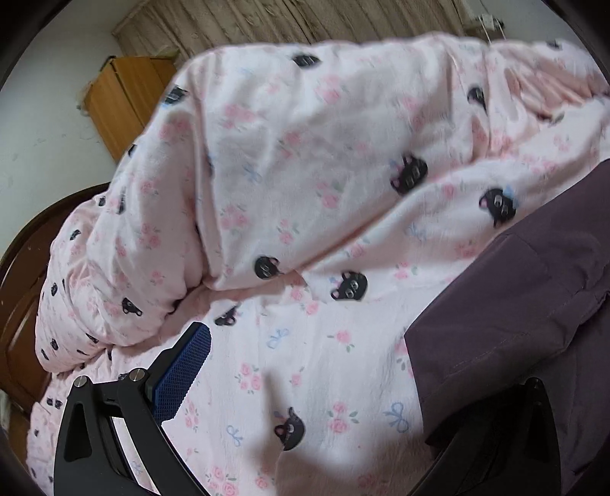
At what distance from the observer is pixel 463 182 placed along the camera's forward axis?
0.137 meters

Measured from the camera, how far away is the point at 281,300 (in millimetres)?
199

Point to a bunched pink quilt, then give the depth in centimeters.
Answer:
[305,172], 16.4 centimeters

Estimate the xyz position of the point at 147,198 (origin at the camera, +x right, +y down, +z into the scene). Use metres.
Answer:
(-0.153, -0.058, 0.184)

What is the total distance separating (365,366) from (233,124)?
203 millimetres

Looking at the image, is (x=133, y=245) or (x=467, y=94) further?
(x=133, y=245)

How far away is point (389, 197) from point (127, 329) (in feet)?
1.192

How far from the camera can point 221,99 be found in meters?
0.165

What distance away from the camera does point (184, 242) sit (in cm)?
22.9

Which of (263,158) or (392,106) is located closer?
(392,106)

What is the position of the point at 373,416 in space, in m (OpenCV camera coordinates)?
(0.038, 0.089, 0.106)

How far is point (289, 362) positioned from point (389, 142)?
167 millimetres

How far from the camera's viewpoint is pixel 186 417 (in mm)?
168

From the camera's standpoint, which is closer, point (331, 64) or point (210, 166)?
point (331, 64)

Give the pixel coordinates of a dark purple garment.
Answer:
[526, 305]

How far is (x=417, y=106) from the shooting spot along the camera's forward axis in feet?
0.429

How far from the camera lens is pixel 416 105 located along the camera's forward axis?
0.429ft

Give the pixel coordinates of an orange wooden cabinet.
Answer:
(122, 103)

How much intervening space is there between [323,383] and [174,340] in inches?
8.61

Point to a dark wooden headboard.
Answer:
[23, 290]

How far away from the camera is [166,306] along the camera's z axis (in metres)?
0.265
